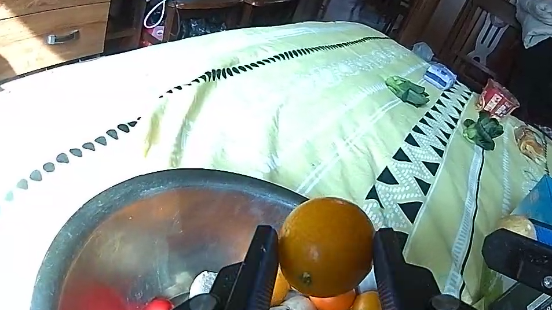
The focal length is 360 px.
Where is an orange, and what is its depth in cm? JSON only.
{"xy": [325, 246], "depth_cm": 11.1}
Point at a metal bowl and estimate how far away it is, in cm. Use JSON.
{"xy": [98, 218], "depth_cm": 17.4}
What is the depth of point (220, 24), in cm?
141.0
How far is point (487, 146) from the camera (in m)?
0.85
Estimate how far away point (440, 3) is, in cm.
196.6
